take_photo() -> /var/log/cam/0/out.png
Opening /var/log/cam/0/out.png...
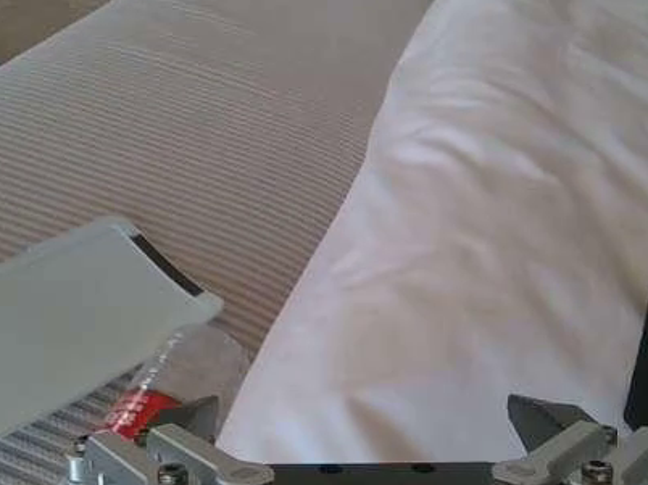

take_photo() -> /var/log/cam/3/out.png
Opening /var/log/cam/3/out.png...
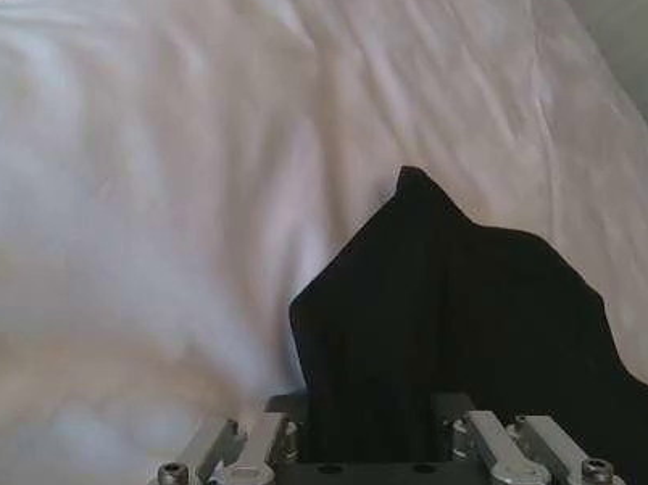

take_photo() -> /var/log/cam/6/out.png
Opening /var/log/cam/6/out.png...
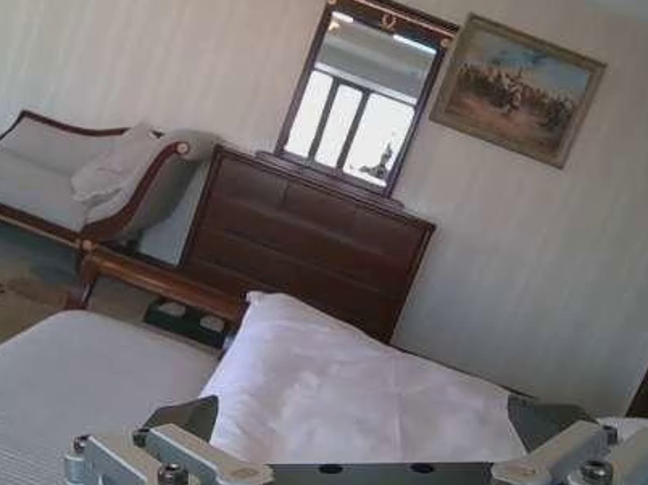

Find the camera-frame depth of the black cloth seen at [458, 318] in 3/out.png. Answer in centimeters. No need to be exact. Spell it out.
Twenty-nine centimetres.

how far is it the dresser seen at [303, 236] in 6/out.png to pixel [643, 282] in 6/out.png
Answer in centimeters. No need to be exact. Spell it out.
Two hundred centimetres.

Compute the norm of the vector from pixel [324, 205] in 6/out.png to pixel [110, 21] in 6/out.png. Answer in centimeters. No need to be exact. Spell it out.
One hundred sixty-two centimetres.

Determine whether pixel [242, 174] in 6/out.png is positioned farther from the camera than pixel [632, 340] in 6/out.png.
No.

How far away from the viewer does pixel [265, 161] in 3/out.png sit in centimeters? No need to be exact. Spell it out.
Twenty-five centimetres.

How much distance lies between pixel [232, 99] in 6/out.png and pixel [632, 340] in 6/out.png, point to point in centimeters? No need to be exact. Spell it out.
Two hundred sixty-nine centimetres.

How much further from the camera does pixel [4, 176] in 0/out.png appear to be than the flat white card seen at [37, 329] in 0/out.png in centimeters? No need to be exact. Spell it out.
Thirteen centimetres.

